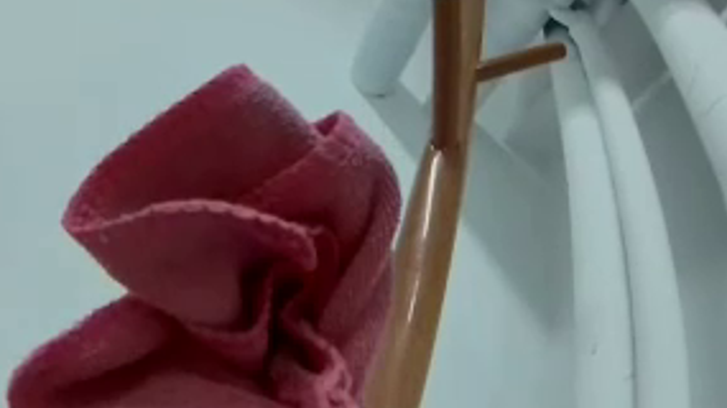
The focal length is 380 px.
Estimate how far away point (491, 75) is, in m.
0.29
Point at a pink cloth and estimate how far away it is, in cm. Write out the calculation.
Location: (241, 220)
Edge pixels: (71, 236), (387, 311)
Size in pixels = sqrt((387 - 71)**2 + (311 - 236)**2) = 325 px
Real size ~ 8.5 cm
Distance = focal length * real size / size in pixels = 380 * 8.5 / 325 = 9.9 cm
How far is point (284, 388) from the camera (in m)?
0.10
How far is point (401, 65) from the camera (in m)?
0.77
